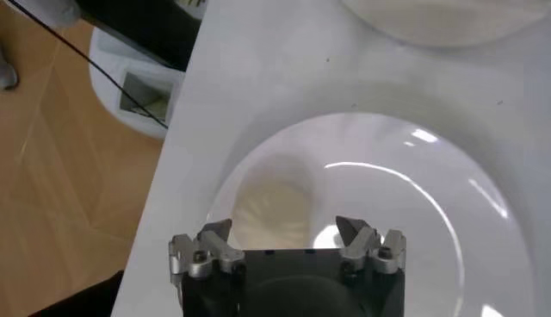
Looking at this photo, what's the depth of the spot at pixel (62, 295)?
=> 1.153 meters.
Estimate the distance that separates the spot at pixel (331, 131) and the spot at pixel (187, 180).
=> 0.172 meters.
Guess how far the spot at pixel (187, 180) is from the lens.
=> 0.328 meters.
